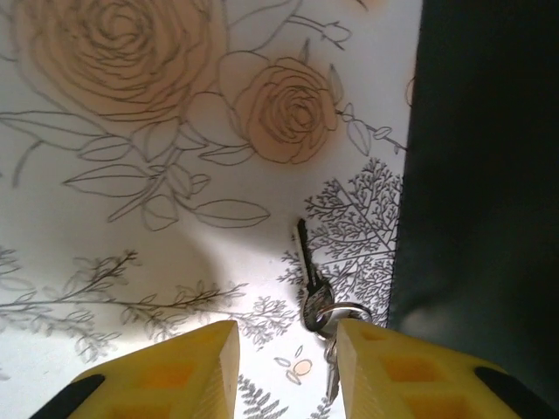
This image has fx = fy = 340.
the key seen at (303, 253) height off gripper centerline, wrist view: 1.4 cm up
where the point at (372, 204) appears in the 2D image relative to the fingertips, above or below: above
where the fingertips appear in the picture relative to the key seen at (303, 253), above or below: below
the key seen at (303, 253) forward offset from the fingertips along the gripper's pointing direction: 2.0 cm
